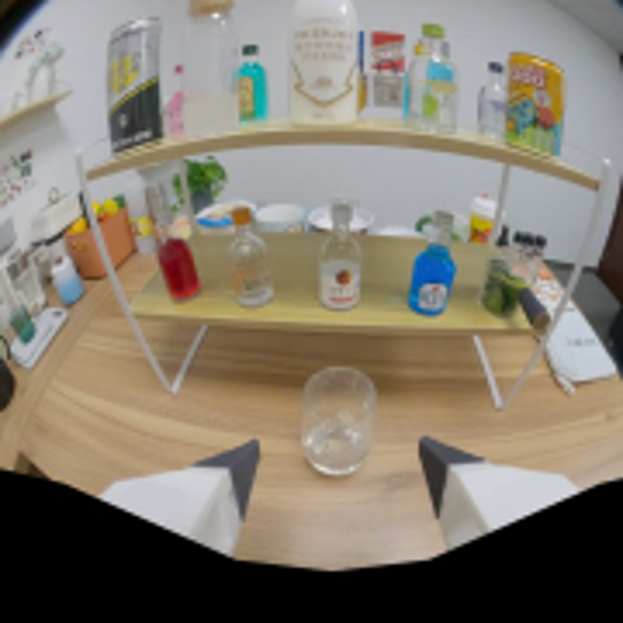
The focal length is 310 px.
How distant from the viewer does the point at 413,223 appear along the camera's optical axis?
2046 millimetres

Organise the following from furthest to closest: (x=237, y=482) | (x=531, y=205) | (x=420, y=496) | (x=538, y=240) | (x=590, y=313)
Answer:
1. (x=531, y=205)
2. (x=590, y=313)
3. (x=538, y=240)
4. (x=420, y=496)
5. (x=237, y=482)

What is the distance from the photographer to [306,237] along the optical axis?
425 mm

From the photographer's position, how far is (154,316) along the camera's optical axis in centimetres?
30.4

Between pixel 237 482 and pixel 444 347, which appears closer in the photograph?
pixel 237 482

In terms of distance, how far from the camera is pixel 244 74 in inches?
9.56

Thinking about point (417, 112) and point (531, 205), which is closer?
point (417, 112)

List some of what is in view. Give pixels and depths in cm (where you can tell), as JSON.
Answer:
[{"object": "red label", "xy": [340, 264], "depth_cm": 25.9}, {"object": "clear empty glass", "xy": [340, 420]}, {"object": "yellow packet", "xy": [534, 98], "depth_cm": 13.5}, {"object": "blue-green bottle", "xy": [250, 84], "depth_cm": 25.0}, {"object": "large white jar", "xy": [323, 50], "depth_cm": 14.5}]

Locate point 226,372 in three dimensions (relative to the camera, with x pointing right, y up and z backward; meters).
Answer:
(-0.130, -0.093, -0.443)

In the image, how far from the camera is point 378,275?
34.0cm

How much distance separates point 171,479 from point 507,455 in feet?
1.278

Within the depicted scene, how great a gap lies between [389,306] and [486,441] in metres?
0.231

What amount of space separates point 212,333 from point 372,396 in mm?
347

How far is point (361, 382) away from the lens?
0.261m

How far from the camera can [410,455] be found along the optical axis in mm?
324

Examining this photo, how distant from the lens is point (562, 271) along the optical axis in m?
1.975

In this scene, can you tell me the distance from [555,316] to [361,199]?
6.313 feet

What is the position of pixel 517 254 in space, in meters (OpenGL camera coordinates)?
(0.187, 0.051, -0.227)
